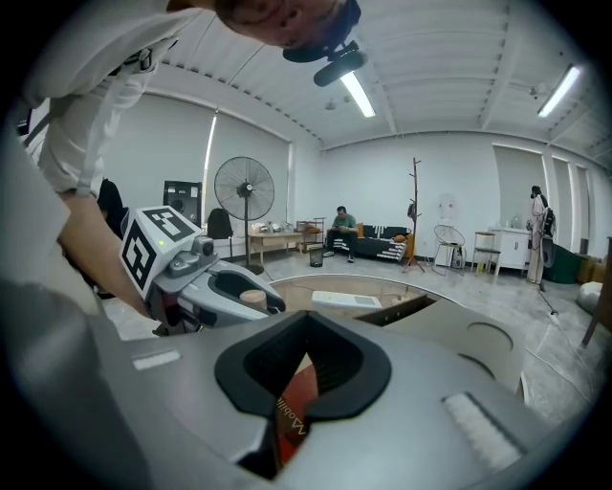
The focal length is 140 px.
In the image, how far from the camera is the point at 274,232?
2892 mm

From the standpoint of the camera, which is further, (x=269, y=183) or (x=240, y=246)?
(x=240, y=246)

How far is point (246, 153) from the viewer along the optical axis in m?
2.328

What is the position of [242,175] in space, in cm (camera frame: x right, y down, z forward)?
(-80.3, -81.7, 158.3)

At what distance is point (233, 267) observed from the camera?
18.0 centimetres

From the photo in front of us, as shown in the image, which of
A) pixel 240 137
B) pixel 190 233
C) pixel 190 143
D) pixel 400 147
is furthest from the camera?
pixel 400 147

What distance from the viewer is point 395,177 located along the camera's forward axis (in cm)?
268.8

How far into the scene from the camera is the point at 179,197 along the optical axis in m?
1.116

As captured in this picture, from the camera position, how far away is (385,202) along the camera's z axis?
113.59 inches

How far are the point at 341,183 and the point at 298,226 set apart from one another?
1559mm

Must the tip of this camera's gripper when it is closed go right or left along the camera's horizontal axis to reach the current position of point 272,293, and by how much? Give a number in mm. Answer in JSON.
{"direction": "left", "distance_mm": 37}

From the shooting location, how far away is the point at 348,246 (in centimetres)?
279.7

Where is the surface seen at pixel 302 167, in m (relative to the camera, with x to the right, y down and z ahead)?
(-0.129, -1.803, 3.213)

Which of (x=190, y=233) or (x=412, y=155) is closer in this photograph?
(x=190, y=233)

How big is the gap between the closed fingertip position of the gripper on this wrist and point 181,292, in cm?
11.4

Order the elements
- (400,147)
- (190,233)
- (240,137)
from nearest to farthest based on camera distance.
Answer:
(190,233)
(240,137)
(400,147)

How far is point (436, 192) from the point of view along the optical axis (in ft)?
7.216

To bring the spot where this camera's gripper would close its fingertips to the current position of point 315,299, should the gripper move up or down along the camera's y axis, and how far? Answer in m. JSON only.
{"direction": "down", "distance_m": 0.083}

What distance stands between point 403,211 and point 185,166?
4002 mm

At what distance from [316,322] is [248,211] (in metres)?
1.885

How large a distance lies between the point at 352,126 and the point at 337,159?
2.967 ft

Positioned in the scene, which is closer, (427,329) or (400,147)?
(427,329)

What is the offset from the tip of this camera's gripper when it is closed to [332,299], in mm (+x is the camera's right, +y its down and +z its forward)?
(65, 84, 224)

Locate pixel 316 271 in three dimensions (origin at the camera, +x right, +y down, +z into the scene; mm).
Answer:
(123, 400, 1958)

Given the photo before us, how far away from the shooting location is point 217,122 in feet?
5.857

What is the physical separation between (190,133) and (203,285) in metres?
2.794

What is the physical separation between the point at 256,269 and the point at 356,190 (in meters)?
2.825
